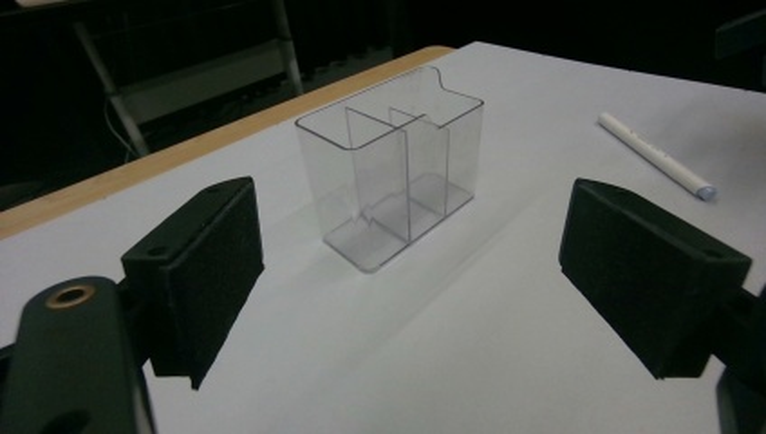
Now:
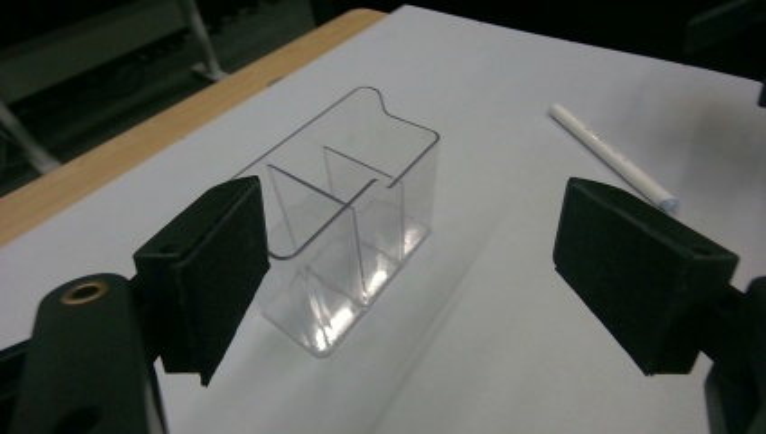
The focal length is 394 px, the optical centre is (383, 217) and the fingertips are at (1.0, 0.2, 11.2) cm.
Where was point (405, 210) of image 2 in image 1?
[450, 177]
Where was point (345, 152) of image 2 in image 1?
[405, 111]
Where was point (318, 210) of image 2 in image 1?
[374, 131]
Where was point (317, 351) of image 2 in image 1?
[364, 268]
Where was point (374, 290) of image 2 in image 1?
[419, 233]
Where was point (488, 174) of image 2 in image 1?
[532, 162]
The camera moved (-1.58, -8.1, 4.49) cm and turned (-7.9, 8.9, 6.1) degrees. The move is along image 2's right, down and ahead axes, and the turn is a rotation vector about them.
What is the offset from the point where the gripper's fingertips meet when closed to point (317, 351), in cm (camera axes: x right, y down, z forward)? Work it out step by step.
Match in image 1: (364, 268)
Lens distortion: small
With the camera's turn undone = (364, 268) rotated by (7.9, -8.9, -6.1) degrees = (305, 219)
Shift in y = 219 - 351 = -132 px
Pixels from centre = 219 - 217 = 2 px
Depth = (focal length * move down - pixels from centre * move ahead) / shift = (394 * (-8.1) - 2 * 4.49) / (-132) = (-3191.4 - 8.98) / (-132) = -3200.38 / (-132) = 24.2 cm
Right of the camera = (x - centre x) * depth / focal length = (317 - 383) * 24.2 / 394 = -4.1 cm
Down from the camera = (y - centre y) * depth / focal length = (351 - 217) * 24.2 / 394 = 8.2 cm
Offset = (right, down, depth) - fingertips = (-4.1, 8.2, 24.2) - (1.0, 0.2, 11.2) = (-5.1, 8.0, 13.0) cm
Between the fingers? no
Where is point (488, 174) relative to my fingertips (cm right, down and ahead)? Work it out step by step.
Match in image 1: (532, 162)
Lens distortion: small
With the camera's turn undone = (532, 162) rotated by (7.9, -8.9, -6.1) degrees = (460, 97)
Shift in y = 97 - 174 = -77 px
Pixels from centre = 97 - 217 = -120 px
Depth = (focal length * move down - pixels from centre * move ahead) / shift = (394 * (-8.1) - (-120) * 4.49) / (-77) = (-3191.4 - (-538.8)) / (-77) = -2652.6 / (-77) = 34.4 cm
Right of the camera = (x - centre x) * depth / focal length = (488 - 383) * 34.4 / 394 = 9.2 cm
Down from the camera = (y - centre y) * depth / focal length = (174 - 217) * 34.4 / 394 = -3.8 cm
Offset = (right, down, depth) - fingertips = (9.2, -3.8, 34.4) - (1.0, 0.2, 11.2) = (8.2, -4.0, 23.2) cm
Between the fingers? no
